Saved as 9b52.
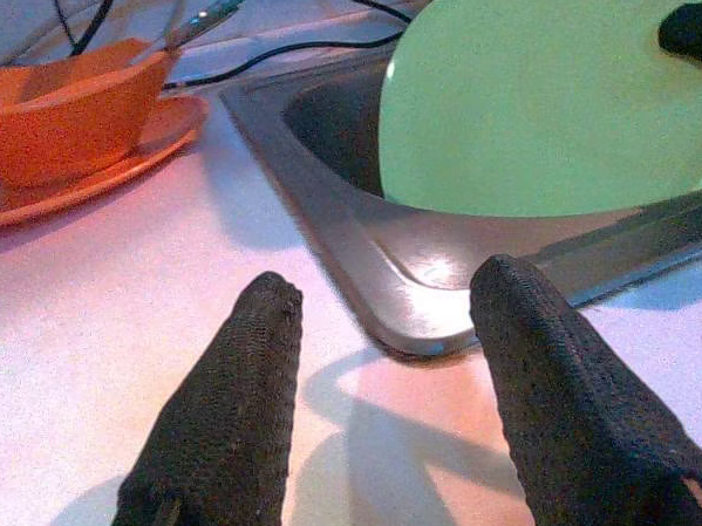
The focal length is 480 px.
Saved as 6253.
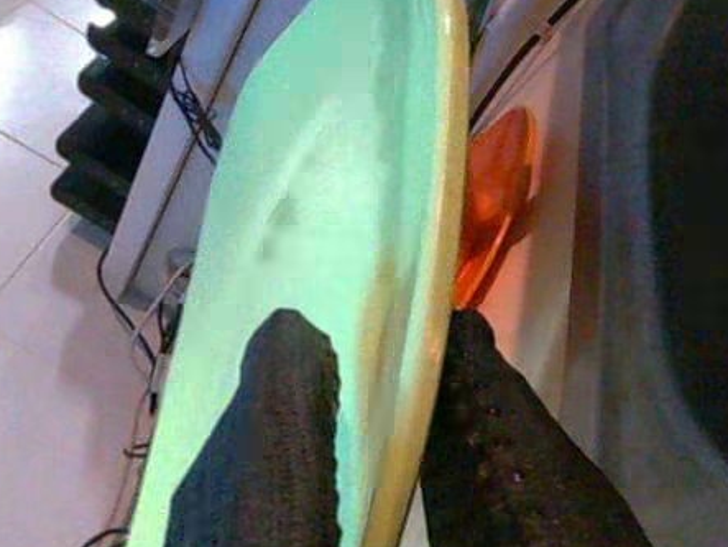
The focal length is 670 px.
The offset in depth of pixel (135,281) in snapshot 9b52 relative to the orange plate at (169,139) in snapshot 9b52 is -125 mm.
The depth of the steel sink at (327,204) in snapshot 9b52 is 218 mm.
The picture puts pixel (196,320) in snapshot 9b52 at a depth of 178 mm.
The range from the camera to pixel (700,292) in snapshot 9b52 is 151 mm.
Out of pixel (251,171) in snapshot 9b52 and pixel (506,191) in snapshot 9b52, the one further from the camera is pixel (251,171) in snapshot 9b52.
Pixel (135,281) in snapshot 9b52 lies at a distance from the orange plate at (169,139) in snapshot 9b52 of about 160 mm.
